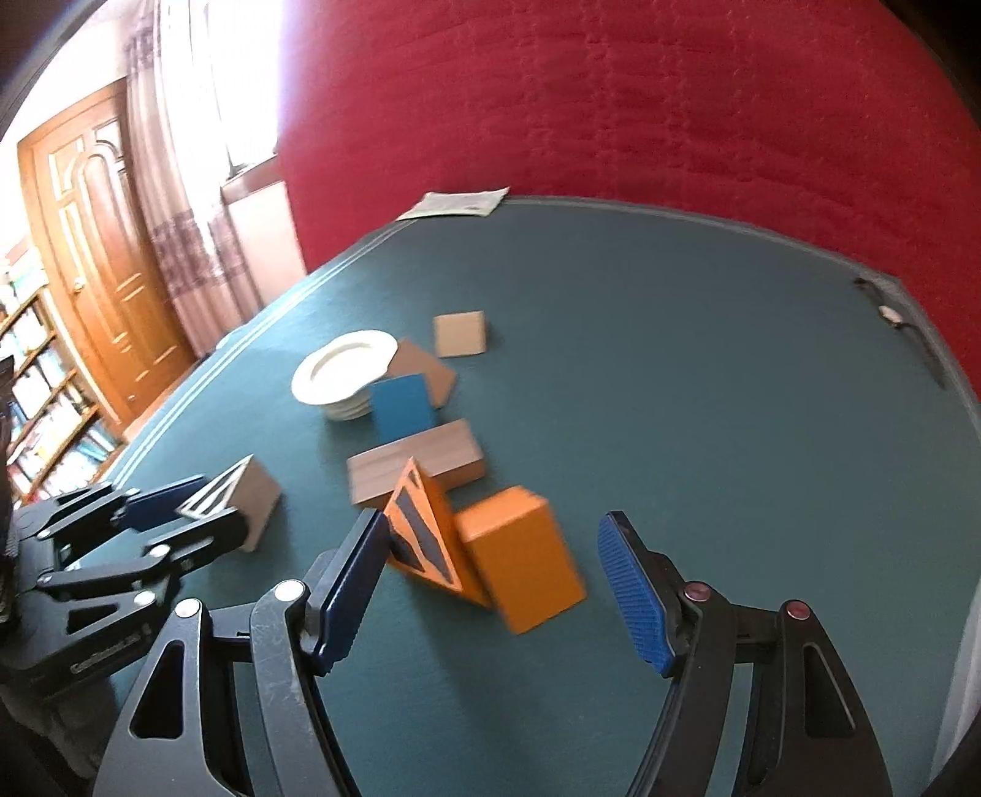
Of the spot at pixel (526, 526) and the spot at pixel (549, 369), the spot at pixel (549, 369) is lower.
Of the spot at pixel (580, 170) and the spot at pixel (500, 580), the spot at pixel (580, 170) is higher.
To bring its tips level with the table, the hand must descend 2.4 centimeters.
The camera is 14.2 centimeters above the table.
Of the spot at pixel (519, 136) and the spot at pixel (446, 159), the spot at pixel (519, 136) is higher.
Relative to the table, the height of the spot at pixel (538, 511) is 2.9 centimeters.
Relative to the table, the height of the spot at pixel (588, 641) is 0.0 centimeters.
